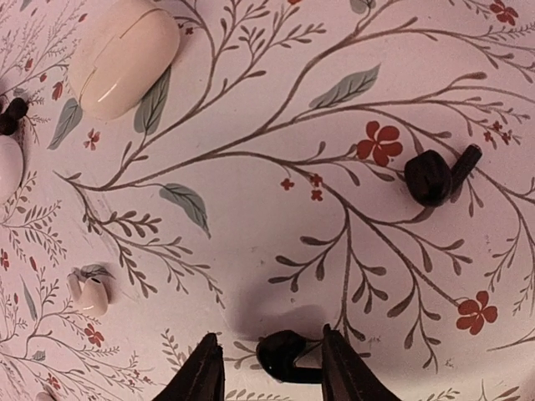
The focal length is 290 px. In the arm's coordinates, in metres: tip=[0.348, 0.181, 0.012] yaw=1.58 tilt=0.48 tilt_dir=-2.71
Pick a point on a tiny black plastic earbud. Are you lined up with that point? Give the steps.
Tiny black plastic earbud: at (282, 351)
Spot straight below the gripper: (274, 339)
Error right in the image ≈ 0.004 m
Error up in the image ≈ -0.005 m
Image right, in the arm's axes = (cos(yaw), sin(yaw)) = (cos(1.58), sin(1.58)) = (-0.009, 1.000)
Image up, in the arm's axes = (-sin(yaw), cos(yaw)) = (-1.000, -0.009)
Move = error right × image right + error up × image up = 0.004 × (-0.009, 1.000) + (-0.005) × (-1.000, -0.009) = (0.005, 0.004) m
Target = tip + move = (0.348, 0.181) + (0.005, 0.004) = (0.353, 0.185) m
Length of the move = √(0.005² + 0.004²) = 0.006 m
Lined up (within 0.02 m)? 0.006 < 0.02, so yes
